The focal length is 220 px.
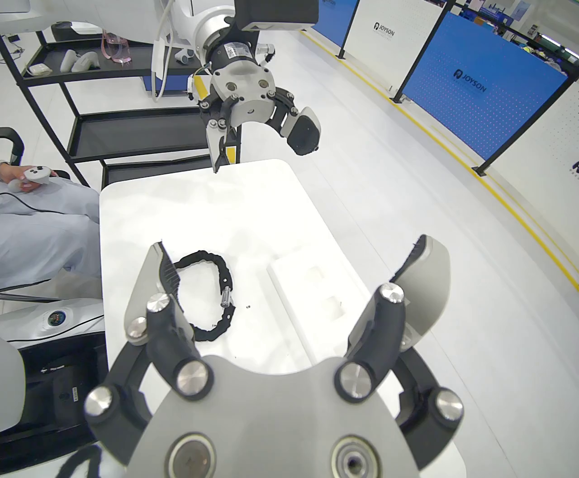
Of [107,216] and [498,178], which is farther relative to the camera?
[498,178]

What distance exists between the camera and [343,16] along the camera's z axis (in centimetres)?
291.4

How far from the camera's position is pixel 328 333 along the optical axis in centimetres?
47.6

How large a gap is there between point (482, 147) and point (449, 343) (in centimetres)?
229.2

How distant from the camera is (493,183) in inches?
84.58

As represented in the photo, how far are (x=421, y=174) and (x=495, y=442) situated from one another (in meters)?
1.922

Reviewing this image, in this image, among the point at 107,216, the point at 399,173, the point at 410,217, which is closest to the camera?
the point at 107,216

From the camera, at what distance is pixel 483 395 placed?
101.9cm

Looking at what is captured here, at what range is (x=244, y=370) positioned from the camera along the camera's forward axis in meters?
0.060

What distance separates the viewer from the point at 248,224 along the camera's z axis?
620 millimetres

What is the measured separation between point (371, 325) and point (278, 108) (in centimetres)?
26.9

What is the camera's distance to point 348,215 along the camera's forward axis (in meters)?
1.500

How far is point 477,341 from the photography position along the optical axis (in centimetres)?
118.4

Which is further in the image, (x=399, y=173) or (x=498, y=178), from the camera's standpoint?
(x=498, y=178)

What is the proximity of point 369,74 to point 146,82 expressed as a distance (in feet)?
9.394

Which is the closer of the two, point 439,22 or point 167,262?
point 167,262

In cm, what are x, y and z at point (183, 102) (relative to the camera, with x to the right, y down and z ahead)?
(-87.9, -112.6, 186.6)

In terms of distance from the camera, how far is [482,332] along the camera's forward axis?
1.221 m

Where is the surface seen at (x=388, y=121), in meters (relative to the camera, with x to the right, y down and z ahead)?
(1.211, -1.242, 2.407)

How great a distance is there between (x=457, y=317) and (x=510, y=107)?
2.213 metres

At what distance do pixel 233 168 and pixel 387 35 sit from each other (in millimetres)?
3298

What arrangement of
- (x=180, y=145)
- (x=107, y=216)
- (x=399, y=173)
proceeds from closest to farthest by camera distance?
(x=107, y=216) → (x=180, y=145) → (x=399, y=173)

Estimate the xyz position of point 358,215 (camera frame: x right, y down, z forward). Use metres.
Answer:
(0.534, -0.099, 1.518)
